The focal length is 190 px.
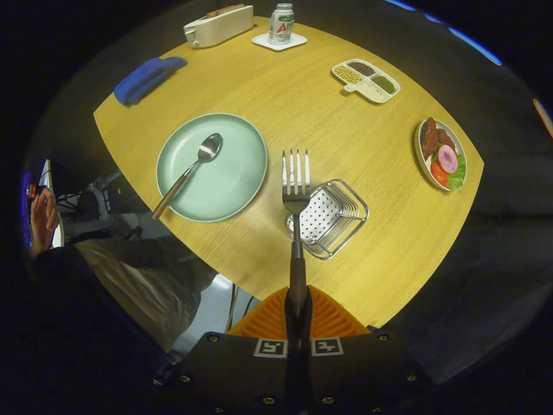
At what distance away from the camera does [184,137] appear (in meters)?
0.307

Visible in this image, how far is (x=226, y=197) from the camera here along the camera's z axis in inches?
12.44

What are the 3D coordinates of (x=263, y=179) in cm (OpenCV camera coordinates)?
(-2.1, -5.1, 29.7)

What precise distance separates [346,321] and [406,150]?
415mm

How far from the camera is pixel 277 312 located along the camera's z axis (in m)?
0.099

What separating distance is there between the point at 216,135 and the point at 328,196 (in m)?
0.241

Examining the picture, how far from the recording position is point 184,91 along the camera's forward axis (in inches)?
12.89

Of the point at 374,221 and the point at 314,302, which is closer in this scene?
the point at 314,302

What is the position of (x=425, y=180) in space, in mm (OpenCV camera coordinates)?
(335, -77, 327)

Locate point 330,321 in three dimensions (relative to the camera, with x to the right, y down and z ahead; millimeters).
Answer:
(28, 73, 84)

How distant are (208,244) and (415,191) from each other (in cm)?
43.4

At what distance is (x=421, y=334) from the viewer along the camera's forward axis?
31.4 centimetres

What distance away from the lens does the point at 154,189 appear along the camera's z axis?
1.050 feet

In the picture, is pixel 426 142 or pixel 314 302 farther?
pixel 426 142

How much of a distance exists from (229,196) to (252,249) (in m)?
0.111

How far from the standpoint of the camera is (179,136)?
299mm

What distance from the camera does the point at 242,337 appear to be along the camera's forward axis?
66mm

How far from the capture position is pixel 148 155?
1.054 ft

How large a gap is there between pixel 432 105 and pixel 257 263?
26.97 inches

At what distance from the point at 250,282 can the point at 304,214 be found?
17.3 cm
